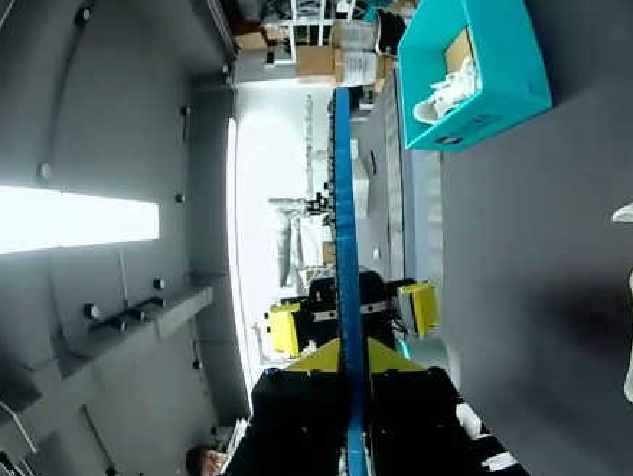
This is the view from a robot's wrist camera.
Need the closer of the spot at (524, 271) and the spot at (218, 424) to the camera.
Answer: the spot at (524, 271)
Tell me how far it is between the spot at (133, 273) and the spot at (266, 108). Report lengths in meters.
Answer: 3.20 m
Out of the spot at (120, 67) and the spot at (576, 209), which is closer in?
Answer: the spot at (576, 209)
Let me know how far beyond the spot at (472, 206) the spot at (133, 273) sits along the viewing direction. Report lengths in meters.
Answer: 2.62 m
